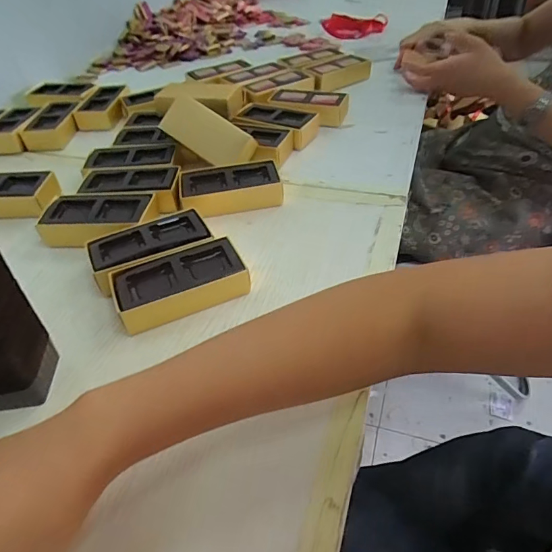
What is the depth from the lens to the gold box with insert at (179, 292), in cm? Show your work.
Edge pixels: (114, 306), (244, 263)
Physical size across the line of sight ≈ 12.4 cm
Apparent size = √((244 - 114)² + (306 - 263)²) = 137 px
Focal length ≈ 430 px
Depth = focal length × physical size / apparent size = 430 × 12.4 / 137 = 38.9 cm
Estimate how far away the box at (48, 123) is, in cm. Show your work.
Edge pixels: (19, 132), (76, 132)
Physical size across the line of sight ≈ 8.7 cm
Apparent size = 76 - 19 = 57 px
Depth = focal length × physical size / apparent size = 430 × 8.7 / 57 = 65.6 cm
